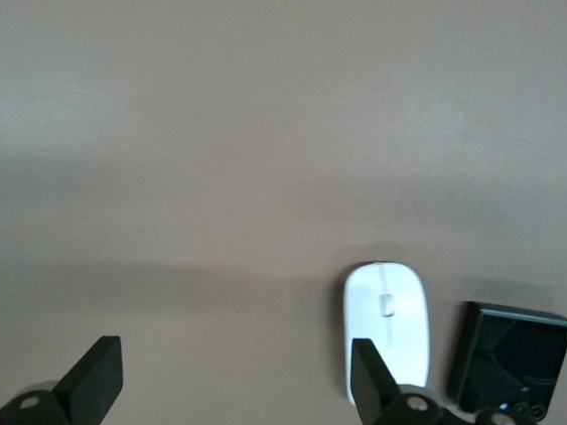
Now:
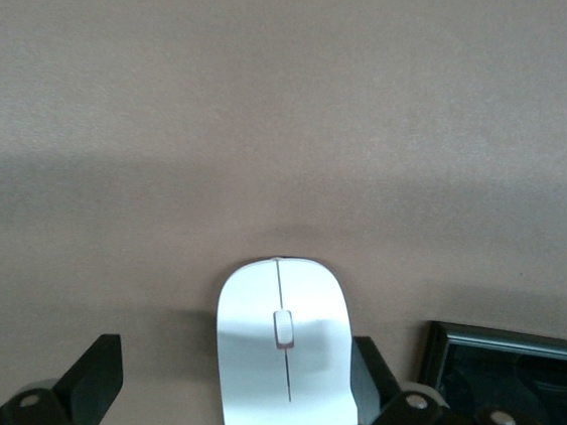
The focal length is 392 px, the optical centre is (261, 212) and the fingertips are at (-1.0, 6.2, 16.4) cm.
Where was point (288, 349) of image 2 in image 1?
[388, 318]
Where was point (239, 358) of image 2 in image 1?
[358, 323]
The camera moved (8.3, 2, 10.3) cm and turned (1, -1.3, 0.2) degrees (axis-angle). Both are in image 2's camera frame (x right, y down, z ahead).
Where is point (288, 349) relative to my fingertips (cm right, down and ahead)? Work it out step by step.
Match in image 1: (388, 318)
Lens distortion: small
Without the rotation = (388, 318) rotated by (-1, 1.3, -0.2) degrees = (399, 326)
Disparity in x = 399 - 288 = 111 px
Pixels from centre = 399 - 261 = 138 px
Depth = (focal length × move right - pixels from centre × move ahead) / disparity = (392 × 8.3 - 138 × 10.3) / 111 = (3253.6 - 1421.4) / 111 = 1832.2 / 111 = 16.5 cm
Right of the camera = (x - centre x) × depth / focal length = (288 - 261) × 16.5 / 392 = 1.1 cm
Down from the camera = (y - centre y) × depth / focal length = (349 - 212) × 16.5 / 392 = 5.8 cm
From the fingertips = (right, down, depth) - fingertips = (1.1, 5.8, 16.5) - (-1.0, 6.2, 16.4) = (2.1, -0.4, 0.1) cm
Between the fingers? maybe
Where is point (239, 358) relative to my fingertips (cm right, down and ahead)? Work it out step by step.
Match in image 1: (358, 323)
Lens distortion: small
Without the rotation = (358, 323) rotated by (-1, 1.3, -0.2) degrees = (368, 331)
Disparity in x = 368 - 239 = 129 px
Pixels from centre = 368 - 261 = 107 px
Depth = (focal length × move right - pixels from centre × move ahead) / disparity = (392 × 8.3 - 107 × 10.3) / 129 = (3253.6 - 1102.1) / 129 = 2151.5 / 129 = 16.7 cm
Right of the camera = (x - centre x) × depth / focal length = (239 - 261) × 16.7 / 392 = -0.9 cm
Down from the camera = (y - centre y) × depth / focal length = (358 - 212) × 16.7 / 392 = 6.2 cm
From the fingertips = (right, down, depth) - fingertips = (-0.9, 6.2, 16.7) - (-1.0, 6.2, 16.4) = (0.1, 0.0, 0.3) cm
Between the fingers? yes
